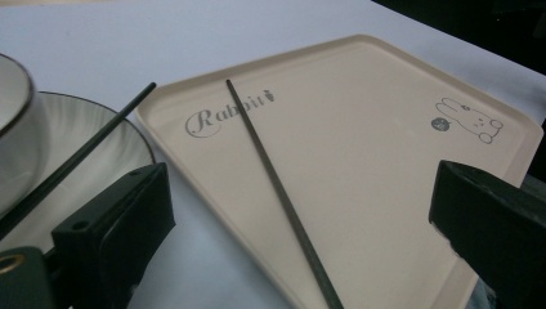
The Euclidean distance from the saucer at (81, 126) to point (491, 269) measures nine inches.
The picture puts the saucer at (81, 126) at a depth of seven inches.
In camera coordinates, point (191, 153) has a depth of eight inches.
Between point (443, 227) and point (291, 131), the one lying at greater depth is point (291, 131).
